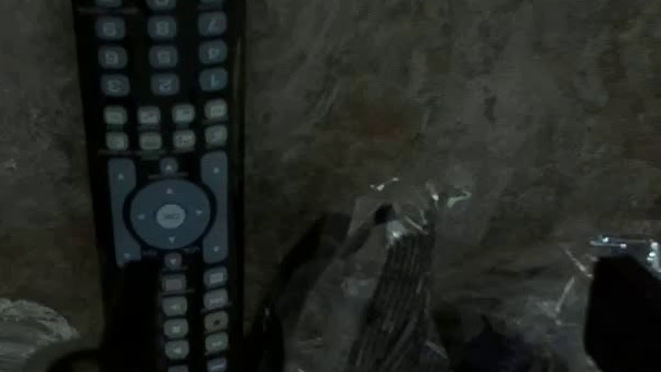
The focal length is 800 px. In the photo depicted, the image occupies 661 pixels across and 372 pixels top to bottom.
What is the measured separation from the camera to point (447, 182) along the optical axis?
0.29 meters

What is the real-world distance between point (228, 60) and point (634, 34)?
14.0 cm

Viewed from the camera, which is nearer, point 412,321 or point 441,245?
point 412,321

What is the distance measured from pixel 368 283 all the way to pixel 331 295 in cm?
1.5

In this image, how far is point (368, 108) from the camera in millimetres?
269

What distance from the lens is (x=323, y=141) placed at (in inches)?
10.71

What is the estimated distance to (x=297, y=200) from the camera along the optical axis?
0.922ft

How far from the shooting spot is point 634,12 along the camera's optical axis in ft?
0.90

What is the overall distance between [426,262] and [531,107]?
0.229ft

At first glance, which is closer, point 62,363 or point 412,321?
point 62,363

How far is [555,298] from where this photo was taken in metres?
0.28

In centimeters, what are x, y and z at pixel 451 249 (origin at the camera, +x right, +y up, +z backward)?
(4.4, -2.4, -30.6)

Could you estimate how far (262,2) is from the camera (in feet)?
0.79

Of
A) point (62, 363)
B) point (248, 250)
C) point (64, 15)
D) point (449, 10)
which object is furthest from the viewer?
point (248, 250)

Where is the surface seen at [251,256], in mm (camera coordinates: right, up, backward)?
(-29, -25, -287)

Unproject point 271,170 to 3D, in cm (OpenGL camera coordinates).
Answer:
(-2.1, 0.5, -27.2)

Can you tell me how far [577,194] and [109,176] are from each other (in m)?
0.17

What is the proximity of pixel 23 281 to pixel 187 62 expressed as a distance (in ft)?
0.38

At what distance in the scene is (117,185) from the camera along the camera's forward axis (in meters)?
0.23

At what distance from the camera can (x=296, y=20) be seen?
0.810 ft

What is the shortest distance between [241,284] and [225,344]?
0.02 meters

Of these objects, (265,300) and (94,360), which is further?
(265,300)

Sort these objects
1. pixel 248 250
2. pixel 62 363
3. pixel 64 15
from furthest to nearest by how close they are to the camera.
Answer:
1. pixel 248 250
2. pixel 64 15
3. pixel 62 363
